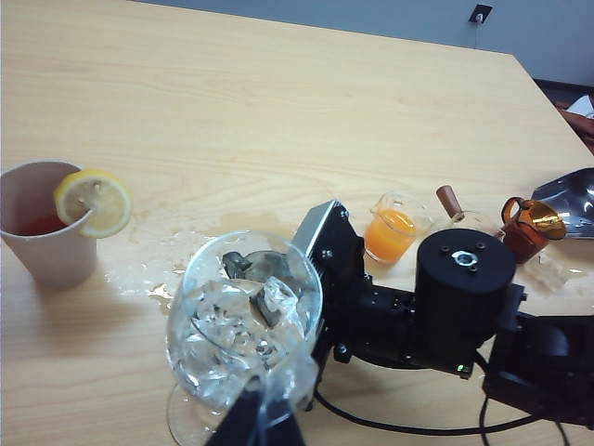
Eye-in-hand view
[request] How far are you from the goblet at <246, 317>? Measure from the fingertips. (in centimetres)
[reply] 10.4 centimetres
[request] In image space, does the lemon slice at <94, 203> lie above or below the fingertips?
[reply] above
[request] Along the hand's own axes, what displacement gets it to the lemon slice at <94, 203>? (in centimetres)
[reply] left by 14.9 centimetres, down by 5.9 centimetres, forward by 21.5 centimetres
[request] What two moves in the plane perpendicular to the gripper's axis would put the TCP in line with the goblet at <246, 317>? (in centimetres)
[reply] left by 1.9 centimetres, down by 5.5 centimetres
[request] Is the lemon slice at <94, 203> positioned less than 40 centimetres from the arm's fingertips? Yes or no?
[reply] yes
